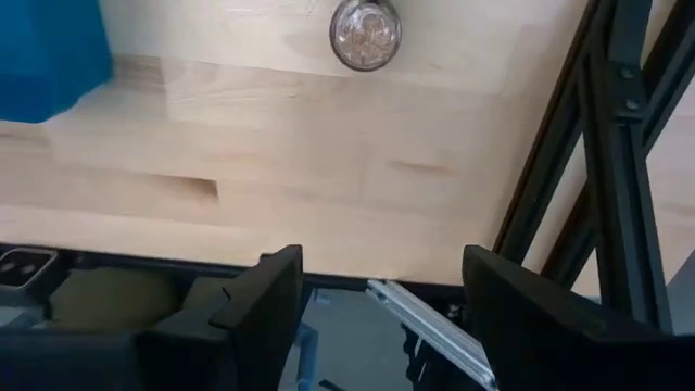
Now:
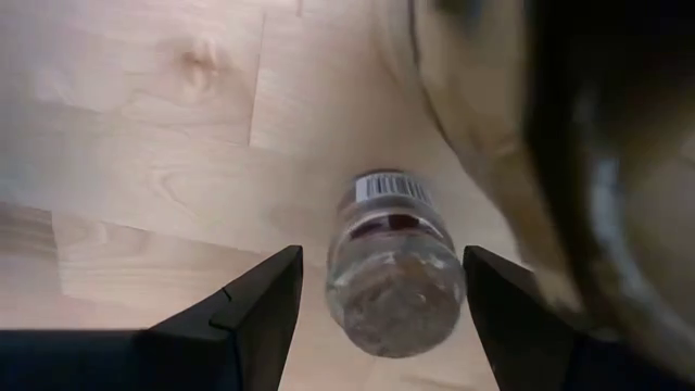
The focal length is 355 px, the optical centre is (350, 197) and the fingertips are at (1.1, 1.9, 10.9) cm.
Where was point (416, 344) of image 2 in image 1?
[378, 52]
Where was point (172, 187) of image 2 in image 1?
[228, 28]
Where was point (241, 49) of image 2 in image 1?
out of view
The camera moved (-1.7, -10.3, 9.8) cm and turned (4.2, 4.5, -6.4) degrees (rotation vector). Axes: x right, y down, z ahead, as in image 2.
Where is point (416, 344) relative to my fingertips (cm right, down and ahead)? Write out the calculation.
Match in image 1: (378, 52)
Lens distortion: small
With the camera's turn undone = (378, 52) rotated by (-4.2, -4.5, 6.4) degrees = (364, 84)
Parallax in y = 84 - 344 = -260 px
Pixels from centre = 84 - 197 = -113 px
Depth = (focal length * move down - pixels from centre * move ahead) / parallax = (355 * (-10.3) - (-113) * 9.8) / (-260) = (-3656.5 - (-1107.4)) / (-260) = -2549.1 / (-260) = 9.8 cm
Right of the camera = (x - centre x) * depth / focal length = (416 - 350) * 9.8 / 355 = 1.8 cm
Down from the camera = (y - centre y) * depth / focal length = (344 - 197) * 9.8 / 355 = 4.1 cm
From the fingertips = (right, down, depth) - fingertips = (1.8, 4.1, 9.8) - (1.1, 1.9, 10.9) = (0.7, 2.2, -1.1) cm
Would closing now pinch that exact spot? maybe
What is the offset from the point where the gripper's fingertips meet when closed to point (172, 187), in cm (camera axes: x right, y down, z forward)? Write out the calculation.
Match in image 1: (228, 28)
Lens distortion: small
With the camera's turn undone = (228, 28) rotated by (-4.2, -4.5, 6.4) degrees = (219, 41)
Parallax in y = 41 - 187 = -146 px
Pixels from centre = 41 - 197 = -156 px
Depth = (focal length * move down - pixels from centre * move ahead) / parallax = (355 * (-10.3) - (-156) * 9.8) / (-146) = (-3656.5 - (-1528.8)) / (-146) = -2127.7 / (-146) = 14.6 cm
Right of the camera = (x - centre x) * depth / focal length = (172 - 350) * 14.6 / 355 = -7.3 cm
Down from the camera = (y - centre y) * depth / focal length = (187 - 197) * 14.6 / 355 = -0.4 cm
From the fingertips = (right, down, depth) - fingertips = (-7.3, -0.4, 14.6) - (1.1, 1.9, 10.9) = (-8.4, -2.3, 3.7) cm
Would closing now pinch that exact spot? no
